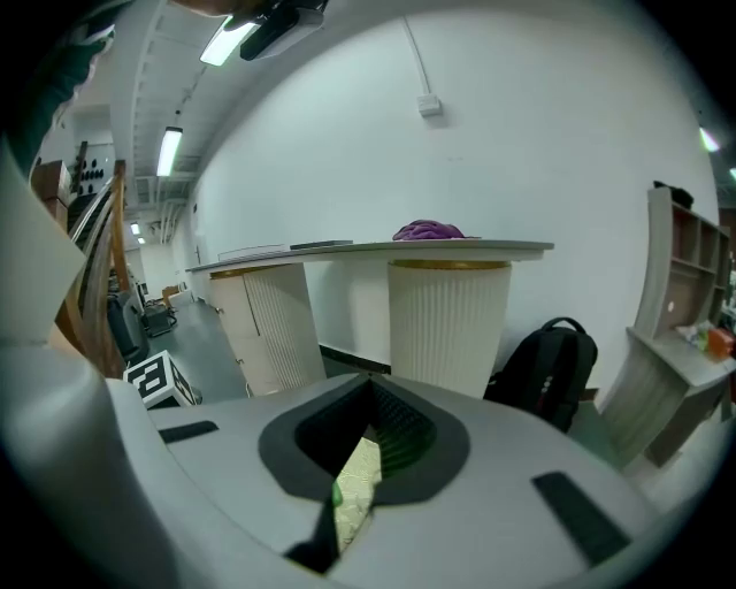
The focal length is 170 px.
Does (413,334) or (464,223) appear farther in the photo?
(464,223)

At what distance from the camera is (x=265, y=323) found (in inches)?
21.77

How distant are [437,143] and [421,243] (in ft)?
2.128

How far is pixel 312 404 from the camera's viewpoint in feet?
0.234

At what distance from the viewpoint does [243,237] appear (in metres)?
1.336

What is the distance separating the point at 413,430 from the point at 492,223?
70.7 centimetres

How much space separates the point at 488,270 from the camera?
0.811ft

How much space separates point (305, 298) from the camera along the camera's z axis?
0.716m

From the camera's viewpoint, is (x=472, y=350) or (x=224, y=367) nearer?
(x=472, y=350)

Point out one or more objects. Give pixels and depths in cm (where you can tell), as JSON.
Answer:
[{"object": "table", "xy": [368, 250], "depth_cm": 24.8}, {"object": "backpack", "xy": [552, 364]}, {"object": "white wall", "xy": [345, 115]}]

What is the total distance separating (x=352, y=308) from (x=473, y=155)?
2.942 ft

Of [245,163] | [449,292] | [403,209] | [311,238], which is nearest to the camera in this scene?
[449,292]

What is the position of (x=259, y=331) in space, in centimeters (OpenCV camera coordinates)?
(-38.7, 14.0, 54.9)

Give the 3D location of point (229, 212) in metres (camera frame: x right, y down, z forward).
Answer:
(-1.409, -0.811, 1.392)

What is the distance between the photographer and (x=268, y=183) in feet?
3.312

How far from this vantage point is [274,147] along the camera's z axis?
906 mm

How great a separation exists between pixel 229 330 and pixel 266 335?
0.521ft

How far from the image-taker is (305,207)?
906mm
